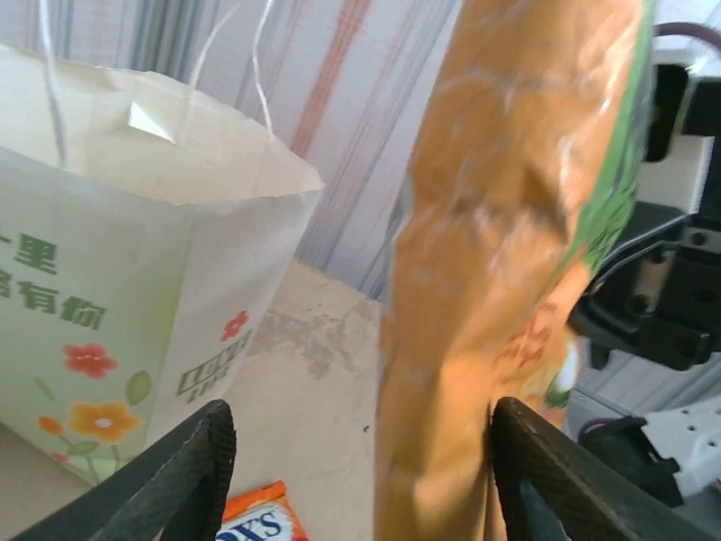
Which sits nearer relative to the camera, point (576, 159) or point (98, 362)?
point (576, 159)

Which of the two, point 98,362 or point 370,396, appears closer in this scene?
point 98,362

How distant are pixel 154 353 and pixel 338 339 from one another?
351mm

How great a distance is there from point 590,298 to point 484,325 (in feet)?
0.47

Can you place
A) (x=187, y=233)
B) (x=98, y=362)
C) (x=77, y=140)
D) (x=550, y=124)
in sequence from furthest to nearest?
(x=77, y=140)
(x=98, y=362)
(x=187, y=233)
(x=550, y=124)

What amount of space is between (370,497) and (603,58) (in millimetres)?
433

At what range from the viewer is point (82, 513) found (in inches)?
2.22

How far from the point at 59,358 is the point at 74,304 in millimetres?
45

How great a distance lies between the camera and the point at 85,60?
576 mm

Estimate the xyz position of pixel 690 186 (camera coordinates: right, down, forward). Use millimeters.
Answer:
(152, -37, 198)

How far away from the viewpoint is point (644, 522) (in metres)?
0.05

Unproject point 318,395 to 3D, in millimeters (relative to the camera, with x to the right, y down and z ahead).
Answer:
(-43, 144, 498)

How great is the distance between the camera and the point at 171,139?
0.36 m

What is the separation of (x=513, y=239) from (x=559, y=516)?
4.5 cm

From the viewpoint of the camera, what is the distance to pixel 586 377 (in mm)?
748

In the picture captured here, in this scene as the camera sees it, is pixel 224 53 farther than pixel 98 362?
Yes

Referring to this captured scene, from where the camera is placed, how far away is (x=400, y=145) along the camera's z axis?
667 mm

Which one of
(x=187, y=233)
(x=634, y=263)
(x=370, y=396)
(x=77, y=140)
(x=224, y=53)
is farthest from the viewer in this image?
(x=224, y=53)

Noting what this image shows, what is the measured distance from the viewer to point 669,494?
38.8 cm

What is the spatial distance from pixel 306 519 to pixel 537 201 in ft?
1.26

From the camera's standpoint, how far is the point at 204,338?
0.28 metres

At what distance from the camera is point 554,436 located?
0.245 ft

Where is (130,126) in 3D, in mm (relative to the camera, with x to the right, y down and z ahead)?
(-180, -112, 347)
